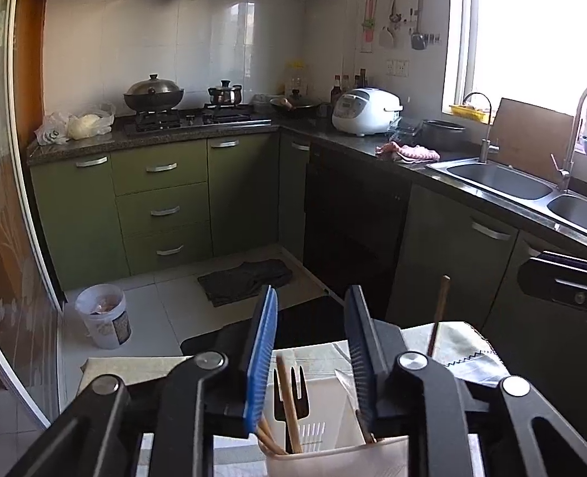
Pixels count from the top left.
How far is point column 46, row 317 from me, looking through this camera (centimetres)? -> 114.3 centimetres.
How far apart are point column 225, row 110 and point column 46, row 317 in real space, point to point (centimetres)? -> 140.7 centimetres.
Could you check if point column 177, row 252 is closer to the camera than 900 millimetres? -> No.
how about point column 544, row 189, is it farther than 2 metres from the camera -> No.
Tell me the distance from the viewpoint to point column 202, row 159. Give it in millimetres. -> 1561 millimetres.
